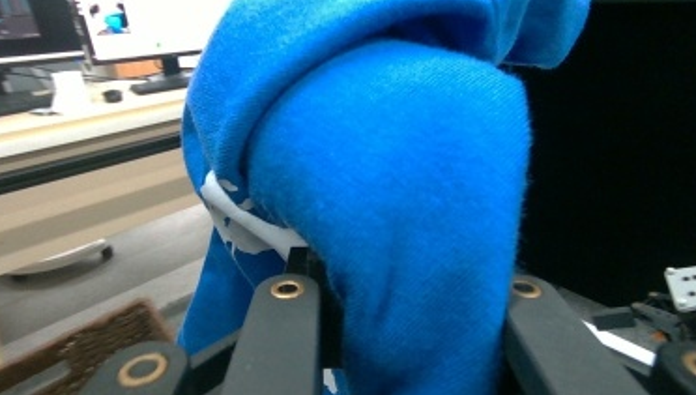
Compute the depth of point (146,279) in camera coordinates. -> about 172.6 cm
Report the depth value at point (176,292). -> about 164.4 cm
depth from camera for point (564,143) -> about 71.4 cm
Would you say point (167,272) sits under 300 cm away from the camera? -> yes
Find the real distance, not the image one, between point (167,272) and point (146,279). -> about 8.7 cm
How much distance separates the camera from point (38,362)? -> about 39.7 cm
